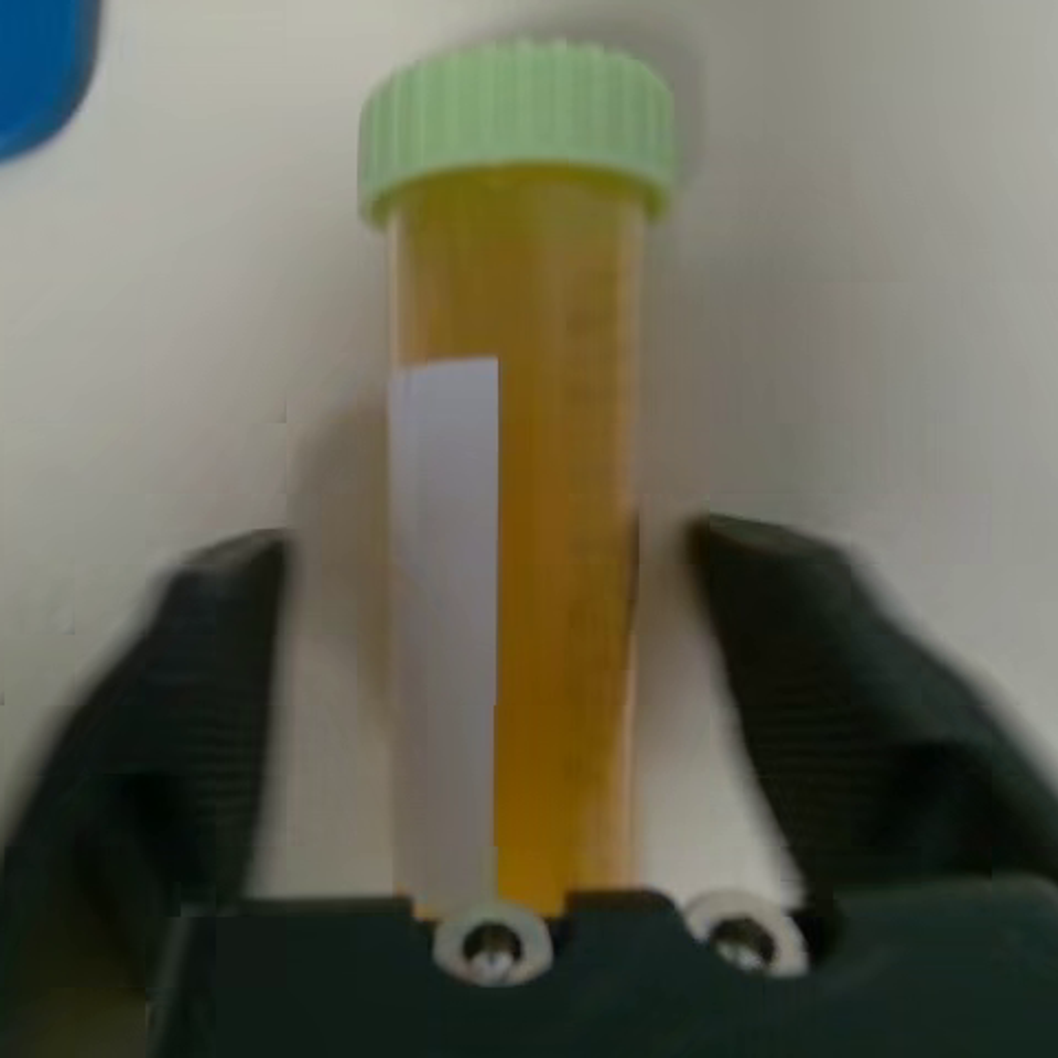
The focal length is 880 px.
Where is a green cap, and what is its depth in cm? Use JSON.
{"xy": [523, 100], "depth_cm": 8.3}
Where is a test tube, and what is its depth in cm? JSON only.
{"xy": [512, 159], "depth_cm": 8.3}
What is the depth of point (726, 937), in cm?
6.1
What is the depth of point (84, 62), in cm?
11.1
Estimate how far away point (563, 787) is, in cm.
9.4
